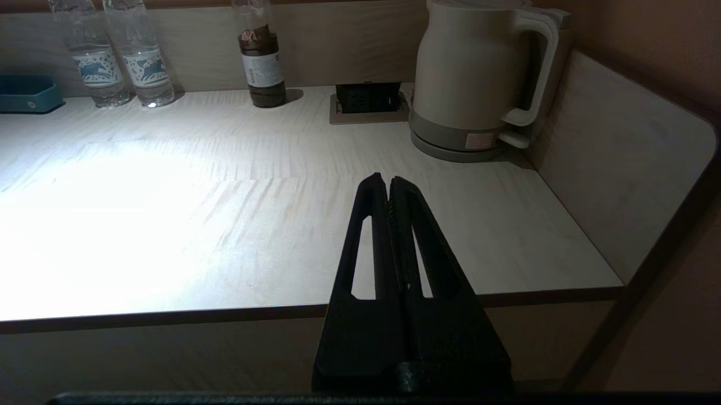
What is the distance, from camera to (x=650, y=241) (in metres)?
0.299

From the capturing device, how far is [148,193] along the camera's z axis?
0.456 meters

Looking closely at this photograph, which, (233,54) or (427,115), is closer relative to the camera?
(427,115)

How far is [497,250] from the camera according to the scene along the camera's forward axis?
37.0 cm

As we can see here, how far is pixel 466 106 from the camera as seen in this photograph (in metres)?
0.448

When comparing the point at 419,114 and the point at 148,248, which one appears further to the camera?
the point at 419,114

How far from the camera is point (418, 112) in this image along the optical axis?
50.2 cm

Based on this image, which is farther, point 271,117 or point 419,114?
point 271,117

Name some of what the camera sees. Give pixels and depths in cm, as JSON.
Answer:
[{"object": "tabletop", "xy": [225, 169], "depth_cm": 49.6}]

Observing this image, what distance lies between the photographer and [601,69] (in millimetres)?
341

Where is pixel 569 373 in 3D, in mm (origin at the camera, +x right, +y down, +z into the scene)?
(233, 192, 406)

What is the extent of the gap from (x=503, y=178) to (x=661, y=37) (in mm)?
208

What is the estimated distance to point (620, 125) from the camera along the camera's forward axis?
0.325 meters

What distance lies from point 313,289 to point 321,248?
52 millimetres

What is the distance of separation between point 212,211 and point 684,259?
45.5 centimetres

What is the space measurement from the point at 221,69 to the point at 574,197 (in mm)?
641

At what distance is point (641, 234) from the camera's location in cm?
30.8

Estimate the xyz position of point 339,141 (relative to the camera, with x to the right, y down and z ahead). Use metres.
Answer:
(-0.036, -0.094, 0.552)
